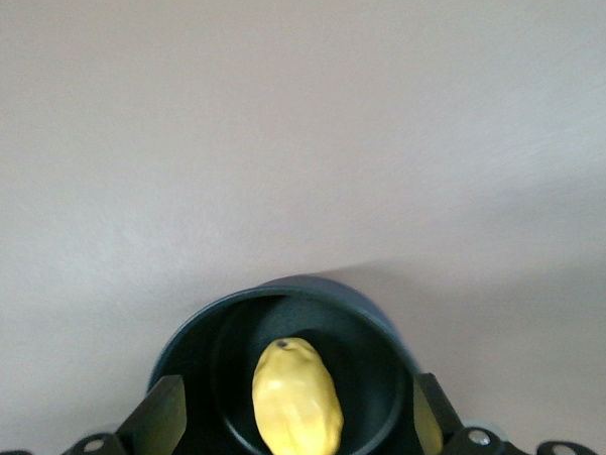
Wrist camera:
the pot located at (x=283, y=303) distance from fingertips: 14 cm
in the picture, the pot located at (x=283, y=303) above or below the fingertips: above
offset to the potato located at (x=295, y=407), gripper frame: left: 1 cm, down: 6 cm and forward: 8 cm
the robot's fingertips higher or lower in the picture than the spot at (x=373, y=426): higher
